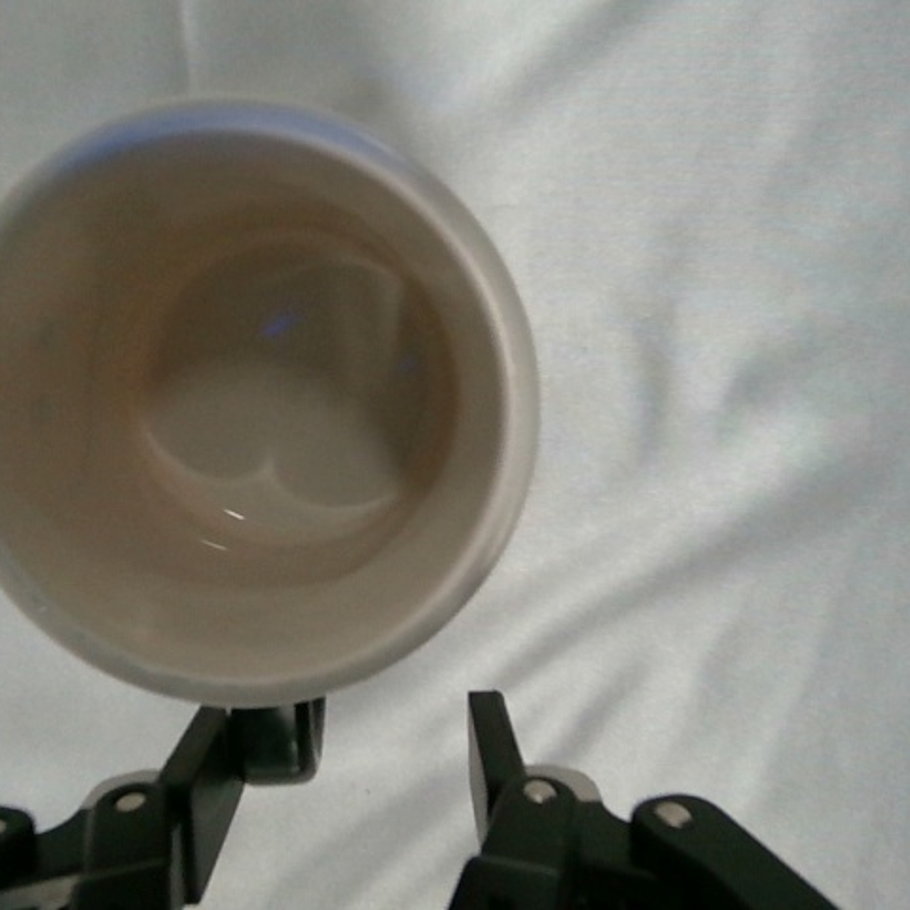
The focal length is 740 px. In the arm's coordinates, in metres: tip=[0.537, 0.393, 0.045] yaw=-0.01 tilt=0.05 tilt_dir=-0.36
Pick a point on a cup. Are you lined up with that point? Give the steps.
Cup: pixel (236, 370)
Going straight down, the gripper lands at: (355, 652)
Offset right in the picture ≈ -0.027 m
Offset up in the picture ≈ 0.079 m
Picture right, in the arm's axes = (cos(yaw), sin(yaw)) = (cos(-0.01), sin(-0.01)) = (1.000, -0.010)
Picture up, in the arm's axes = (-sin(yaw), cos(yaw)) = (0.010, 1.000)
Move = offset right * picture right + offset up * picture up = -0.027 * (1.000, -0.010) + 0.079 * (0.010, 1.000) = (-0.026, 0.079) m
Target = tip + move = (0.537, 0.393) + (-0.026, 0.079) = (0.511, 0.472) m
Distance to move = sqrt((-0.026)^2 + 0.079^2) = 0.083 m
Lined up (within 0.02 m)? 0.083 >= 0.02, so no
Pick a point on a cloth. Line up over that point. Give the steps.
Cloth: pixel (736, 200)
Going straight down, the gripper lands at: (355, 652)
Offset right in the picture ≈ 0.103 m
Offset up in the picture ≈ 0.121 m
Picture right, in the arm's axes = (cos(yaw), sin(yaw)) = (cos(-0.01), sin(-0.01)) = (1.000, -0.010)
Picture up, in the arm's axes = (-sin(yaw), cos(yaw)) = (0.010, 1.000)
Move = offset right * picture right + offset up * picture up = 0.103 * (1.000, -0.010) + 0.121 * (0.010, 1.000) = (0.104, 0.120) m
Target = tip + move = (0.537, 0.393) + (0.104, 0.120) = (0.641, 0.513) m
Distance to move = sqrt(0.104^2 + 0.120^2) = 0.159 m
Lined up before the move (within 0.02 m)? 0.159 >= 0.02, so no
